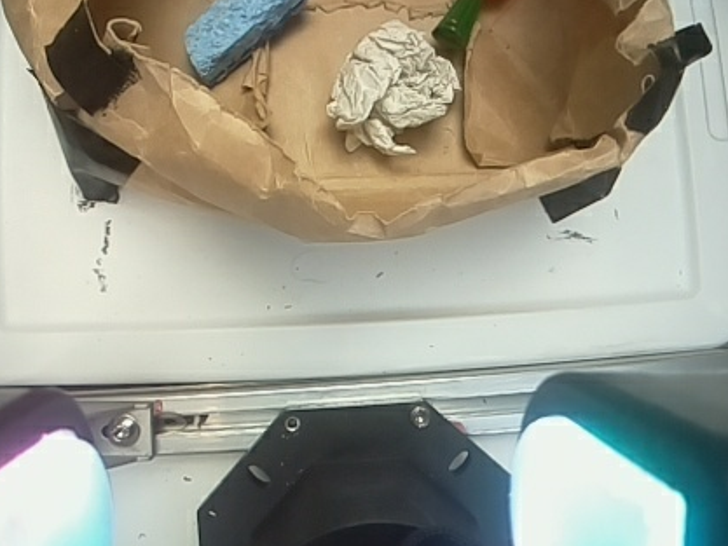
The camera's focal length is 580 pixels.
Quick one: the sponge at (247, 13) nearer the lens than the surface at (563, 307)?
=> yes
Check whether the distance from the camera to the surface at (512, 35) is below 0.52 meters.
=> yes
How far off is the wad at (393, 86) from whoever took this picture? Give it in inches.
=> around 10.1 inches
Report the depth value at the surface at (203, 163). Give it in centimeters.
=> around 16.5 centimeters
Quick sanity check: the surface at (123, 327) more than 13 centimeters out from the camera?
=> yes
